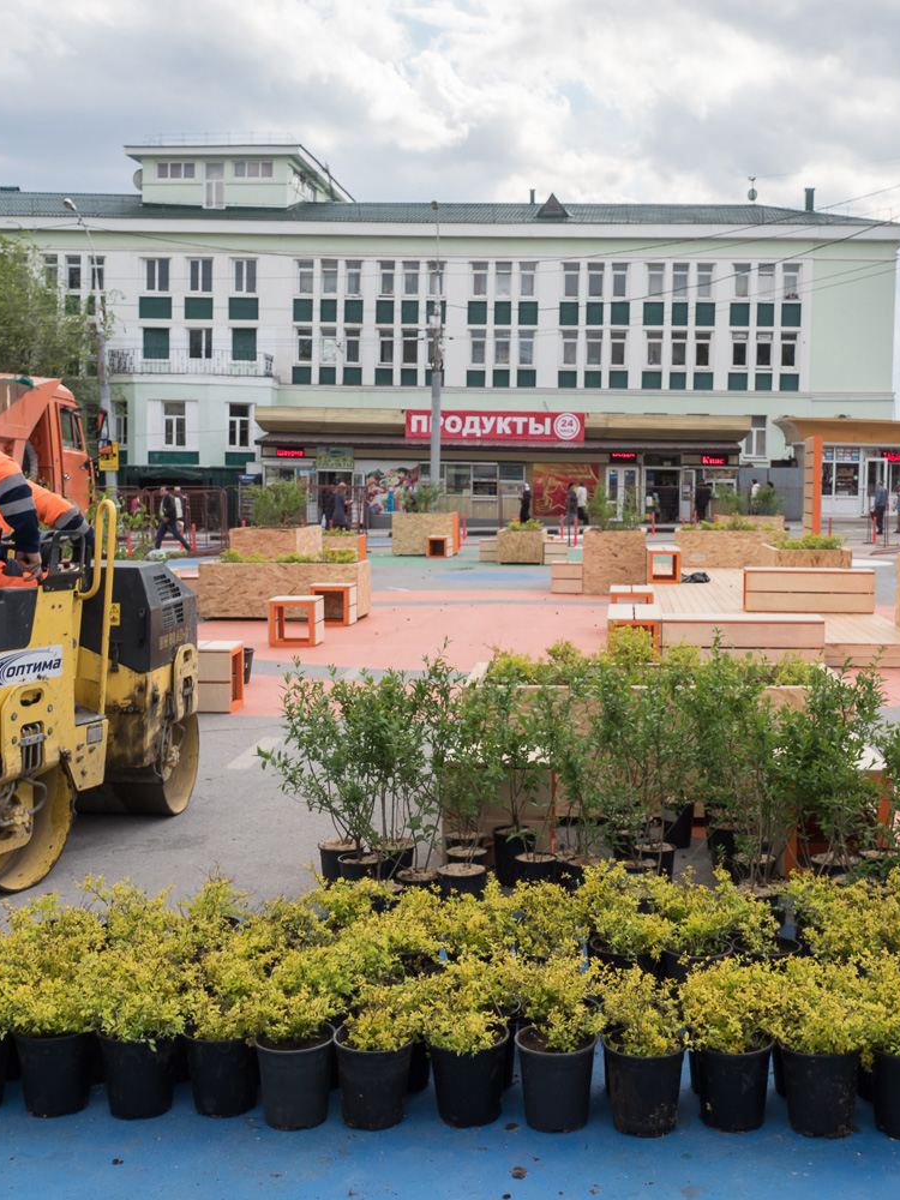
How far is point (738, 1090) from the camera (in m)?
3.77
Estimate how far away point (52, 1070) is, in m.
3.86
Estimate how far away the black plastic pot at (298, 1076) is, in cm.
378.1
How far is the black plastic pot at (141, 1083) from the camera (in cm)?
384.0
